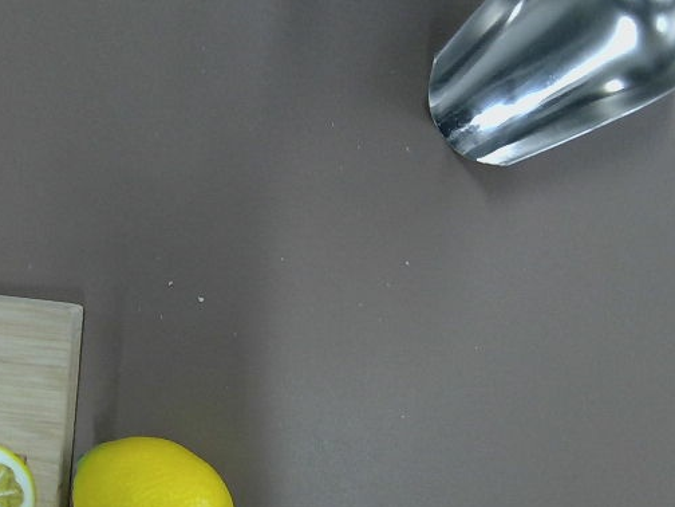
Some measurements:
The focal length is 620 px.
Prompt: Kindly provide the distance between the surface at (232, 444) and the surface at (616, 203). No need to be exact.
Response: ~26 centimeters.

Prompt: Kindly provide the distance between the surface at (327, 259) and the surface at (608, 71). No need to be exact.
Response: ~17 centimeters.

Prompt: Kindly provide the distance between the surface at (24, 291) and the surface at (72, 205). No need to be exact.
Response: ~6 centimeters.

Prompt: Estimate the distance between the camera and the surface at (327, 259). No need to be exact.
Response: ~35 centimeters.

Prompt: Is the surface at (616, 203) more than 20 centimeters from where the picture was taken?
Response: Yes.

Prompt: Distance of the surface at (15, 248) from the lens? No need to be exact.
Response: ~35 centimeters.

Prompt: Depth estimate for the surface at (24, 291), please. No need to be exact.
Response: ~35 centimeters.

